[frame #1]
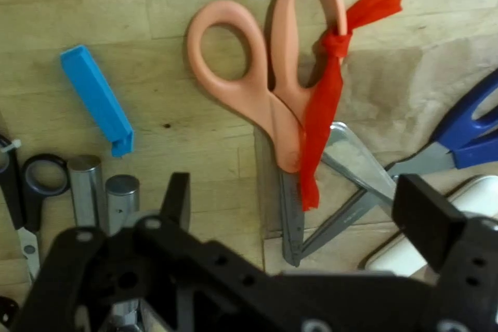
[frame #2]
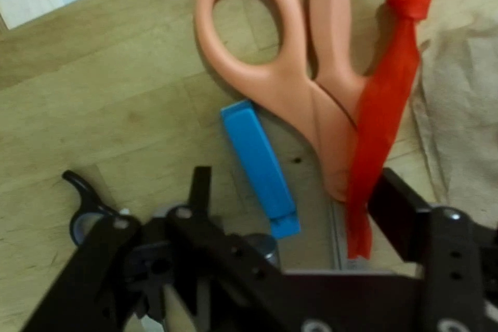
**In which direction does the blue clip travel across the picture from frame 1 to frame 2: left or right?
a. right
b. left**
a

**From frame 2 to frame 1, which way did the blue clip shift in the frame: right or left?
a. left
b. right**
a

